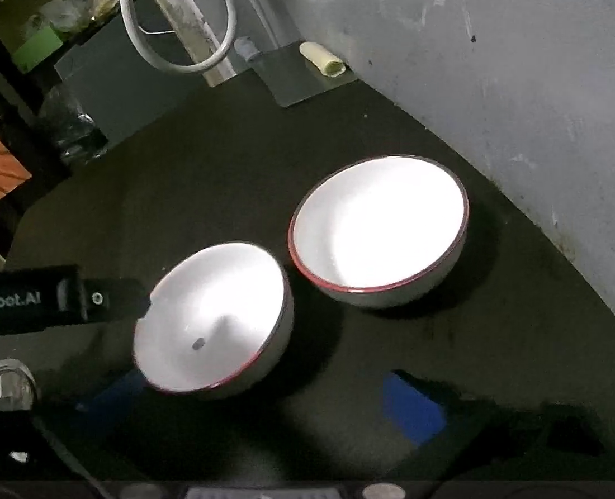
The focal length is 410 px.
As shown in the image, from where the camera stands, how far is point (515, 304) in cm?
16.8

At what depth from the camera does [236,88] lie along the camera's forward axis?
0.460 meters

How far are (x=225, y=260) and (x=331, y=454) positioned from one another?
105mm

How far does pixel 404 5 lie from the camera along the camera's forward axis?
21.0cm

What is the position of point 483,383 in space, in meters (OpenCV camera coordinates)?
(0.073, 0.053, 0.152)

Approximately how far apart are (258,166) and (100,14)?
1.135 m

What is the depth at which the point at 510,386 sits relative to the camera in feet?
0.478

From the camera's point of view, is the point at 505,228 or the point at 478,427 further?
the point at 505,228

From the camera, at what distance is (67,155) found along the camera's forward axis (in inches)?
59.35

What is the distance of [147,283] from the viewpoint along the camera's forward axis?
27.8cm

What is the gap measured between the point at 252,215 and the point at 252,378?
13.5 cm

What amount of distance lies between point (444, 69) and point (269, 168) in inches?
5.99

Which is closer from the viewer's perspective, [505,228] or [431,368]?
[431,368]

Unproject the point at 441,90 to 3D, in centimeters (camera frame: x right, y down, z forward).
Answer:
(8.5, -9.8, 23.4)

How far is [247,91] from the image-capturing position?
1.433 feet

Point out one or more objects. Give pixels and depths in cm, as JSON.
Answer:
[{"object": "pale tube", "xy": [322, 60], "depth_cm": 38.0}]

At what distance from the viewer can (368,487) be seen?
0.179 feet

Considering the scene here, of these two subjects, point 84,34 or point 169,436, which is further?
point 84,34
